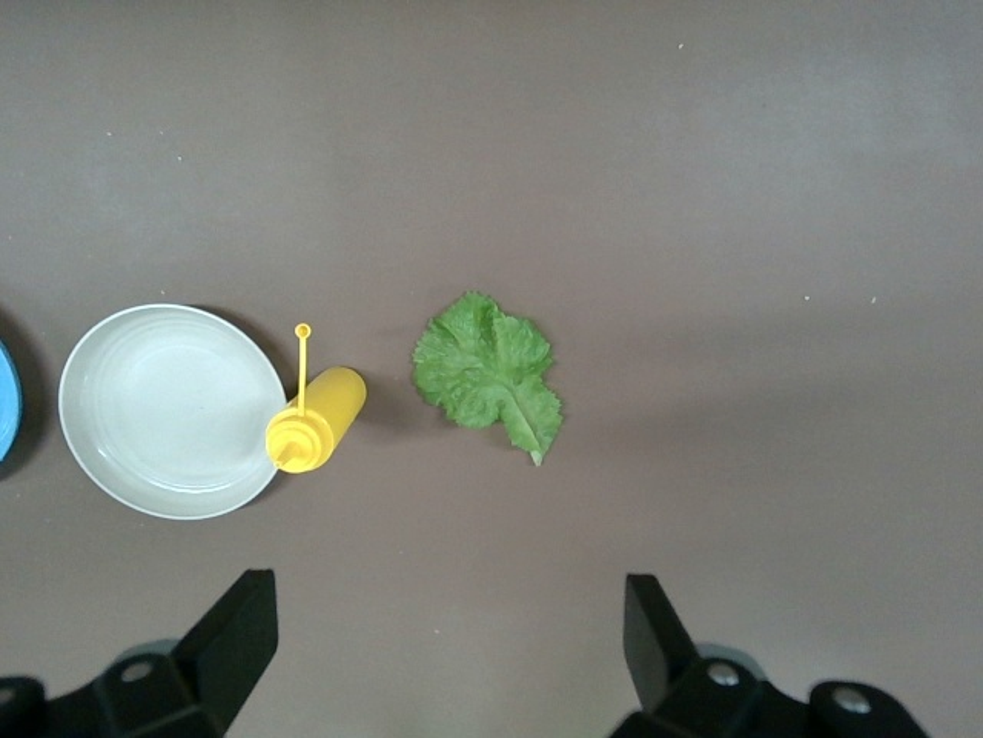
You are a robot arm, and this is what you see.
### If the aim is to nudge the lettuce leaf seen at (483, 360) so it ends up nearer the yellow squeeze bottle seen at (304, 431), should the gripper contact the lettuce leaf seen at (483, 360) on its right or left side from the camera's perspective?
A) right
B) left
A) right

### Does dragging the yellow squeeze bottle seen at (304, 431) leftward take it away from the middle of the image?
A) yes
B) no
A) yes

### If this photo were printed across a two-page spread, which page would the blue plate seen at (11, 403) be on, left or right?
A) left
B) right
A) left

